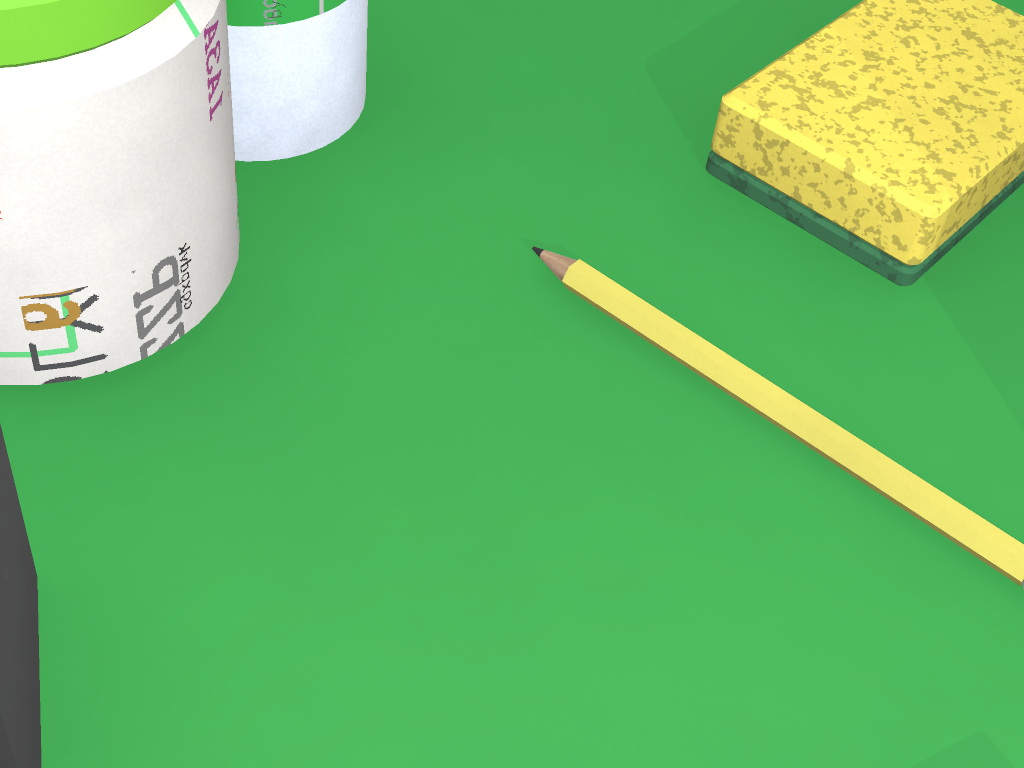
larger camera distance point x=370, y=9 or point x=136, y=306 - Point x=370, y=9.
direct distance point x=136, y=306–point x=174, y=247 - 1.5 centimeters.
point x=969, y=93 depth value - 38.2 centimeters.
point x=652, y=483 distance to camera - 31.5 centimeters.
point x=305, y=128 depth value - 37.4 centimeters.
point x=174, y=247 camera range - 30.5 centimeters.
